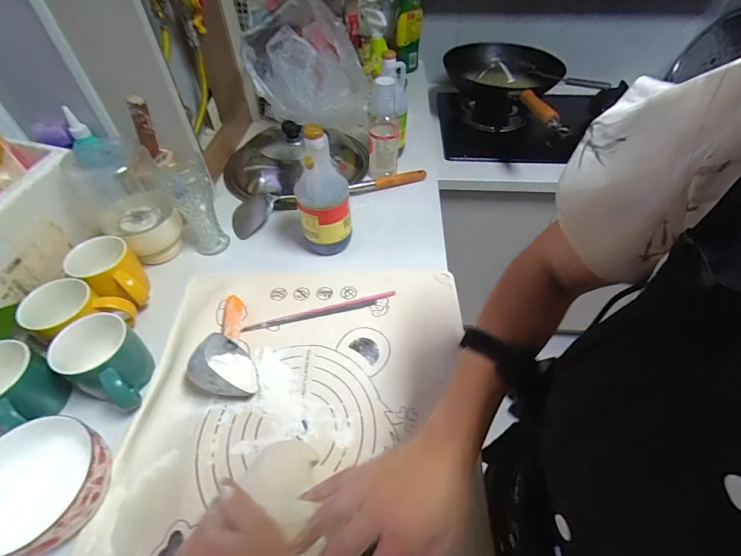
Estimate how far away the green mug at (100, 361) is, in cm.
45.7
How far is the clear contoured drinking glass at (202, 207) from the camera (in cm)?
60.6
